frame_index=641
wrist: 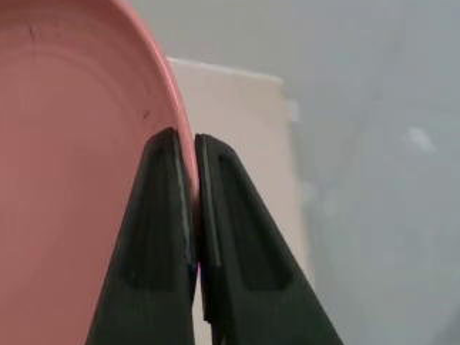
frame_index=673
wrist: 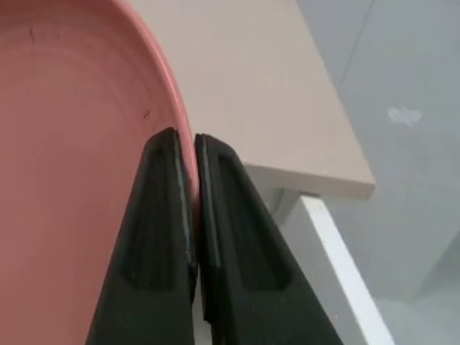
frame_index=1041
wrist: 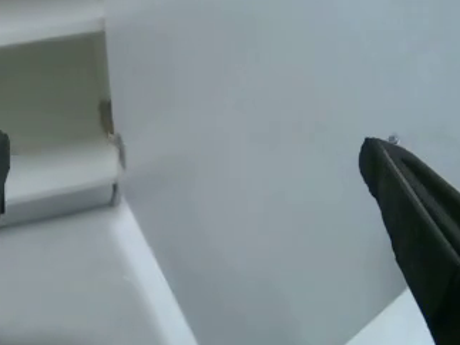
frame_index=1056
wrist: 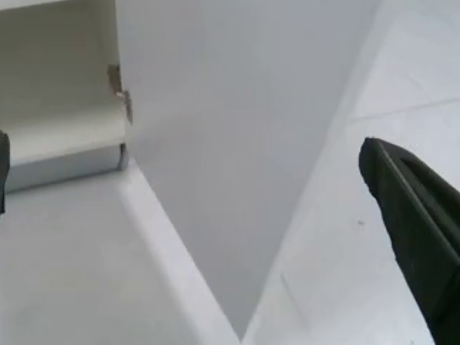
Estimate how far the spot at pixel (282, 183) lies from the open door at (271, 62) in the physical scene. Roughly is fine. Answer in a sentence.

The estimated distance from the spot at pixel (282, 183) to the open door at (271, 62) is 10 cm.

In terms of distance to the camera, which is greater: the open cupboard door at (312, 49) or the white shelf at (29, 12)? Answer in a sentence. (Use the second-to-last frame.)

Of the open cupboard door at (312, 49) and the white shelf at (29, 12), the one farther from the camera is the white shelf.

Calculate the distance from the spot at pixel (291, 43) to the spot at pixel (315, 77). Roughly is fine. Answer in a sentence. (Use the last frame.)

The real-world distance between the spot at pixel (291, 43) and the spot at pixel (315, 77) is approximately 3 cm.

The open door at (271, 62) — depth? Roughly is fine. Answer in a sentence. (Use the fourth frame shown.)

From where the picture was taken, the open door at (271, 62) is about 35 cm away.

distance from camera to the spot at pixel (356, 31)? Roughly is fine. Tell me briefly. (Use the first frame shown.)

The spot at pixel (356, 31) sits 74 cm from the camera.

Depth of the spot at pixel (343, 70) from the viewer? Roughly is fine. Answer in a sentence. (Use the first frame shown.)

Measured from the camera, the spot at pixel (343, 70) is 78 cm away.

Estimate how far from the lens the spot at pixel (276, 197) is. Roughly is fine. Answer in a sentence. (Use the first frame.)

The spot at pixel (276, 197) has a depth from the camera of 53 cm.

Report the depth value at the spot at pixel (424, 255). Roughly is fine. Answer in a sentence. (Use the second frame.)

The range from the camera to the spot at pixel (424, 255) is 123 cm.

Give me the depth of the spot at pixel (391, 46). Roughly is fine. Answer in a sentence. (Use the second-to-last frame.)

The spot at pixel (391, 46) appears at a camera distance of 19 cm.

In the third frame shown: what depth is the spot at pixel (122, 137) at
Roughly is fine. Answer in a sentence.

The image puts the spot at pixel (122, 137) at a depth of 63 cm.

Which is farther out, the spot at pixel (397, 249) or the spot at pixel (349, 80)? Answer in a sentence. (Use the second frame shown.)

Comparing how far the spot at pixel (397, 249) and the spot at pixel (349, 80) are from the camera, the farther is the spot at pixel (397, 249).

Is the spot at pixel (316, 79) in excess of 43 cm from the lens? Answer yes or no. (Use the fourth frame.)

No.

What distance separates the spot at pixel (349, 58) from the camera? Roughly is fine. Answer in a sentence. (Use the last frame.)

The spot at pixel (349, 58) appears at a camera distance of 28 cm.

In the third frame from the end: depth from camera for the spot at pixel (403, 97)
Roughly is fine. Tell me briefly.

The depth of the spot at pixel (403, 97) is 95 cm.

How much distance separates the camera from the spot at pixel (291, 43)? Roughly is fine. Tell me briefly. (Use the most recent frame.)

The spot at pixel (291, 43) sits 32 cm from the camera.

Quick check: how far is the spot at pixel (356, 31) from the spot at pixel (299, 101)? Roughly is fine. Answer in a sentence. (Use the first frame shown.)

The distance of the spot at pixel (356, 31) from the spot at pixel (299, 101) is about 14 cm.

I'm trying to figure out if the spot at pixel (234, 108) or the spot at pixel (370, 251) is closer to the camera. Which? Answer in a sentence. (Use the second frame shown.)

For the spot at pixel (234, 108) versus the spot at pixel (370, 251), closer to the camera is the spot at pixel (234, 108).

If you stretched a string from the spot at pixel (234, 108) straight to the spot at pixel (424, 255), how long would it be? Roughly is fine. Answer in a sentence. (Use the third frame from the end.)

A straight line from the spot at pixel (234, 108) to the spot at pixel (424, 255) would be 98 cm long.

